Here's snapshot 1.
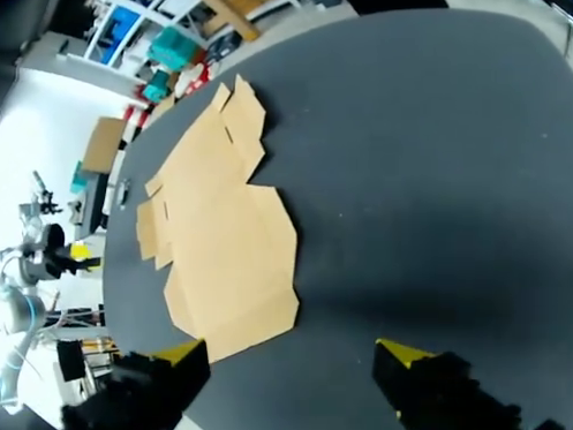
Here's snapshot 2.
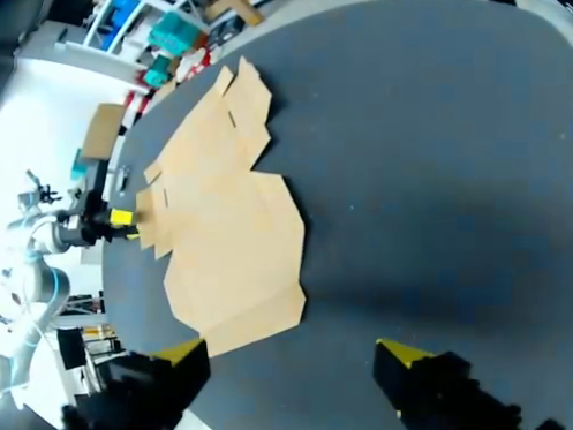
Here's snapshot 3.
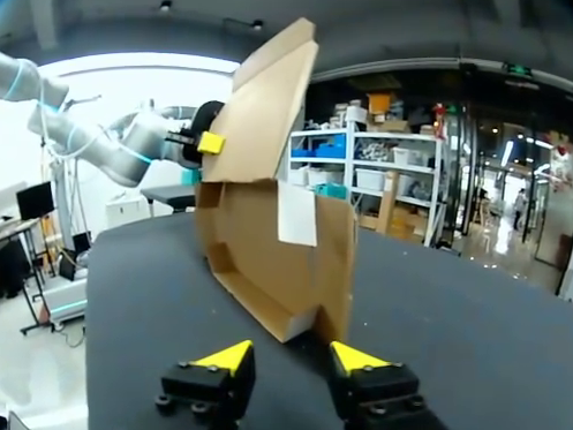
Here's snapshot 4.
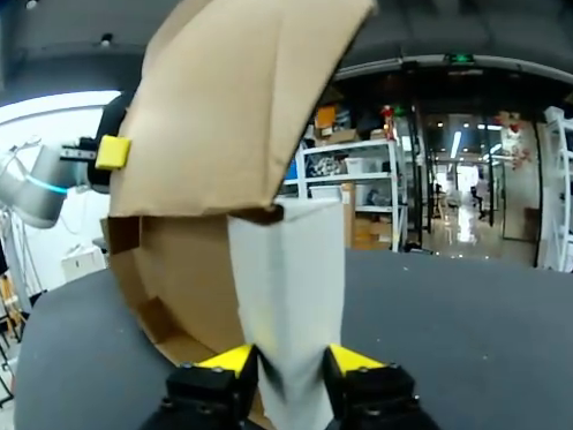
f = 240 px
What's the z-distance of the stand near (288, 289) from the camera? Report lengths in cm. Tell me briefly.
The stand near (288, 289) sits about 7.6 centimeters away.
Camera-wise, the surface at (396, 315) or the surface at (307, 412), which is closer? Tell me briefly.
The surface at (307, 412) is nearer.
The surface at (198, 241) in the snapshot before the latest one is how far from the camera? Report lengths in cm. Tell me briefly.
Somewhere near 52.9 centimeters.
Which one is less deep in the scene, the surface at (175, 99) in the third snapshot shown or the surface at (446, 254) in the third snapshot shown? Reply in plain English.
Going with the surface at (446, 254) in the third snapshot shown.
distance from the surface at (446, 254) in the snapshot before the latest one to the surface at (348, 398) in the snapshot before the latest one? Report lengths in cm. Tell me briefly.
Estimated: 57.1 centimeters.
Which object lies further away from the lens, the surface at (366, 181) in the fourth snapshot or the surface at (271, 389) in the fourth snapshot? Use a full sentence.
It would be the surface at (366, 181) in the fourth snapshot.
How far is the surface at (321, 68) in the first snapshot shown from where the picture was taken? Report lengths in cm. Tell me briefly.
Around 28.4 centimeters.
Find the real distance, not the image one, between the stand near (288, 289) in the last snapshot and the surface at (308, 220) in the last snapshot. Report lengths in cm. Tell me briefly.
They're about 2.4 centimeters apart.
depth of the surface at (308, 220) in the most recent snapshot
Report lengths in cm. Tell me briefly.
That's 8.1 centimeters.
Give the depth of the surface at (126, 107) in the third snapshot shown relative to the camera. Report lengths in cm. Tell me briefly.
I'd say 233.6 centimeters.
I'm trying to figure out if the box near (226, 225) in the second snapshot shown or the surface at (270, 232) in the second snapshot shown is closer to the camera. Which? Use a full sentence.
That would be the surface at (270, 232) in the second snapshot shown.
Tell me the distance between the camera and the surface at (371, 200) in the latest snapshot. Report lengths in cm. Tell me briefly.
Somewhere near 259.6 centimeters.
